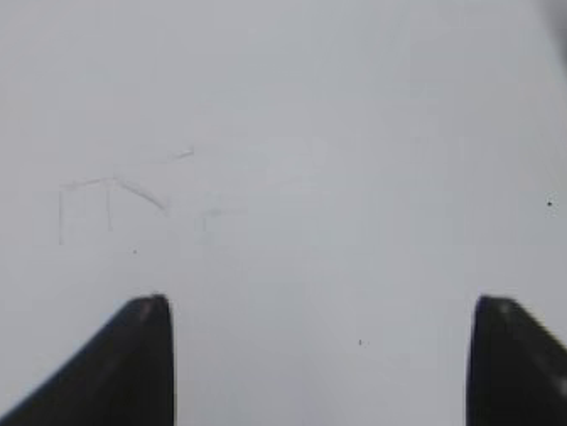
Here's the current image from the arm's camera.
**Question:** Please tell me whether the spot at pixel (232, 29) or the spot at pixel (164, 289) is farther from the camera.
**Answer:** The spot at pixel (232, 29).

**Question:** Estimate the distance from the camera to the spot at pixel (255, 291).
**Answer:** 40.7 centimeters.

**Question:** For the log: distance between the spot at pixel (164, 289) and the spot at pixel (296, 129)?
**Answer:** 11.9 centimeters.

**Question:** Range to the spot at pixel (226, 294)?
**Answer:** 40.7 centimeters.

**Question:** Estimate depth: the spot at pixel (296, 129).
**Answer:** 46.5 centimeters.

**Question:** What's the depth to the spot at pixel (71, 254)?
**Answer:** 43.0 centimeters.

